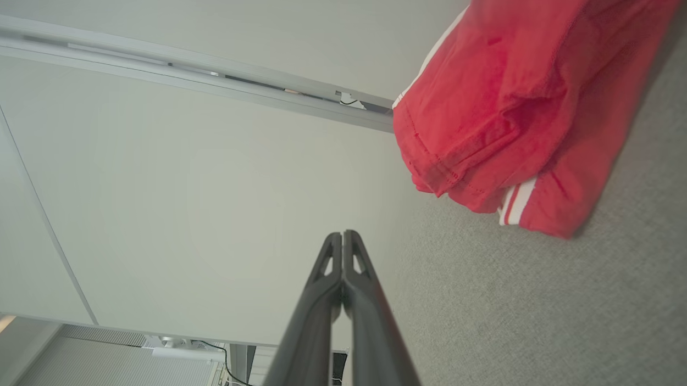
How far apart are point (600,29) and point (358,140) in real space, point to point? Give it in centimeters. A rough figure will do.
54 cm or so.
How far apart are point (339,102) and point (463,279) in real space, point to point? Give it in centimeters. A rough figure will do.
47 cm or so.
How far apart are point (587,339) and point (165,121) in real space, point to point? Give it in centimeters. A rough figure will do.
75 cm or so.
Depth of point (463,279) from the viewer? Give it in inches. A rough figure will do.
About 10 in.
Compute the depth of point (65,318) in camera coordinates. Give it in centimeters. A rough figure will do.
90 cm from the camera.
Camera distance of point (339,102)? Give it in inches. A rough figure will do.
Looks like 24 in.
